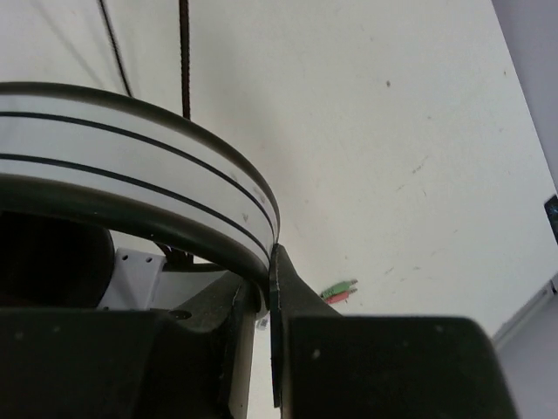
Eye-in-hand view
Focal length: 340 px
How far is the surface at column 465, row 254 from the curved white headband near column 131, row 131? No need to be exact.

Roughly 49 cm

How far is the surface at column 527, row 350 from the surface at column 38, row 97? No need to be exact.

Roughly 65 cm

How far is the surface at column 405, row 52 from the surface at column 107, row 155? No need to be exact.

Roughly 44 cm

How far is the surface at column 107, row 222 from the surface at column 339, row 158? No need to be exact.

Roughly 34 cm

Tell me how far into the scene the curved white headband near column 131, row 131 sits, measured from the camera. No need to be exact.

Roughly 8 cm

What's the depth of the surface at column 465, row 254 in this frame? No need to be exact.

Roughly 47 cm

how far away is the surface at column 405, row 52 from the camera in this shot
No need to be exact.

Roughly 42 cm

